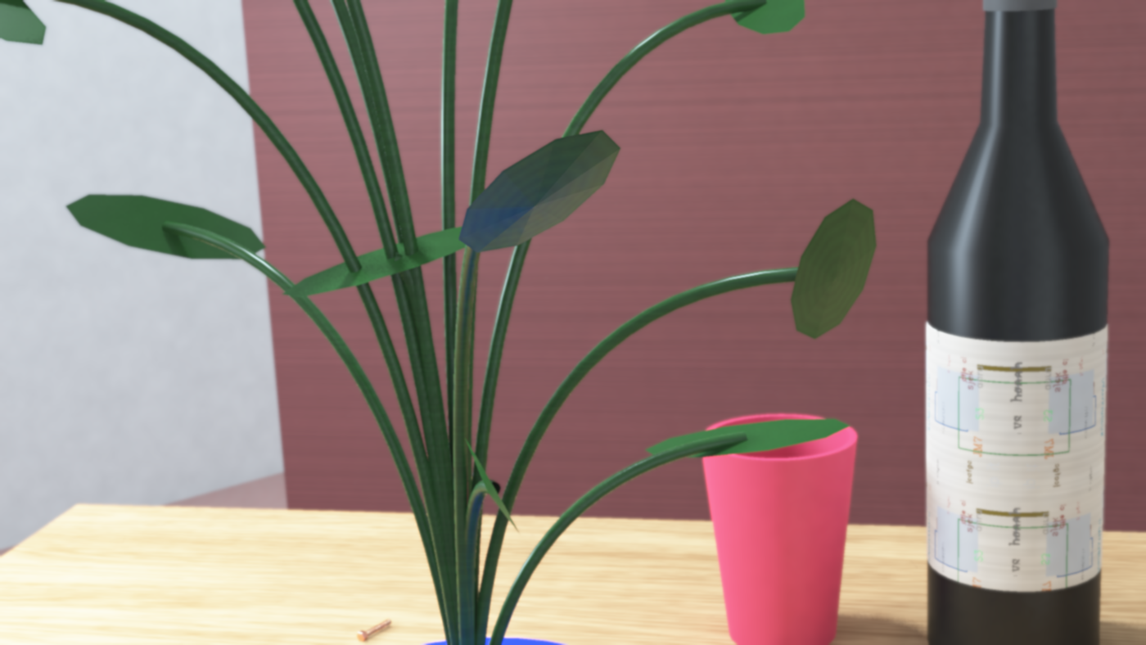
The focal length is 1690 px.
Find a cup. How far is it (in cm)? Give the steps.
Pixel: (782, 535)
Opposite edges: (717, 553), (845, 534)
Size in the image = √((845 - 717)² + (553 - 534)²) = 129 px
Real size ≈ 5.9 cm
Depth = focal length · real size / size in the image = 1690 · 5.9 / 129 = 77.3 cm
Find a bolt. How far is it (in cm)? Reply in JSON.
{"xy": [373, 629], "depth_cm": 81.0}
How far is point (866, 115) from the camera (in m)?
1.21
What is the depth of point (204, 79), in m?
3.70
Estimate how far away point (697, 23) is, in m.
0.49
